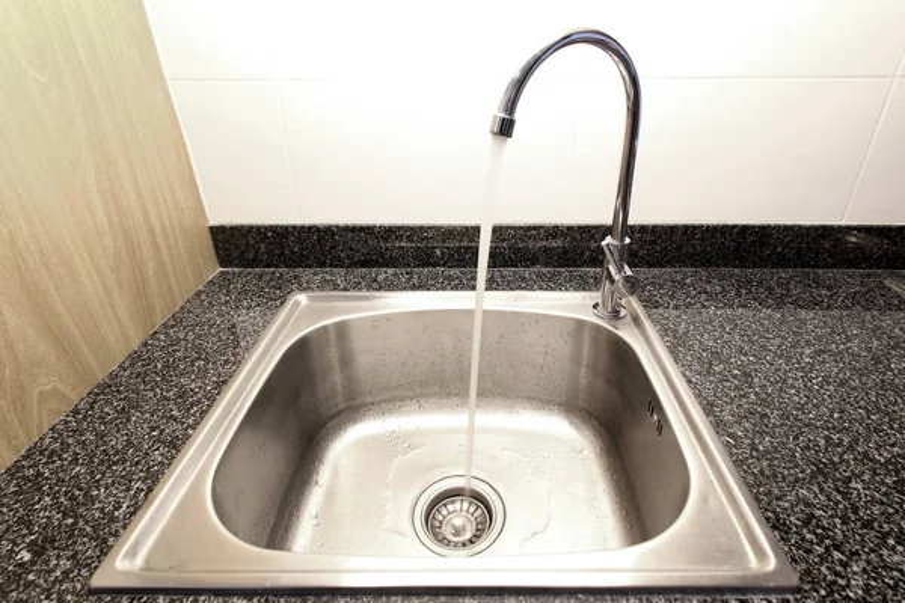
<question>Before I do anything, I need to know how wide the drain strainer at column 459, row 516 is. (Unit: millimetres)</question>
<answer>Roughly 111 millimetres.</answer>
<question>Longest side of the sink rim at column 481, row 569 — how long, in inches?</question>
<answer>Roughly 19.1 inches.</answer>
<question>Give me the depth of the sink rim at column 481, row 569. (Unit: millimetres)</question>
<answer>Roughly 446 millimetres.</answer>
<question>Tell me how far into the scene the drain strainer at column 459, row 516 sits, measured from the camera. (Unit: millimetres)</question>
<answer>Roughly 695 millimetres.</answer>
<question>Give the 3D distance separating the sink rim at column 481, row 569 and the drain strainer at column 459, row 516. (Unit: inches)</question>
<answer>Roughly 10.0 inches.</answer>
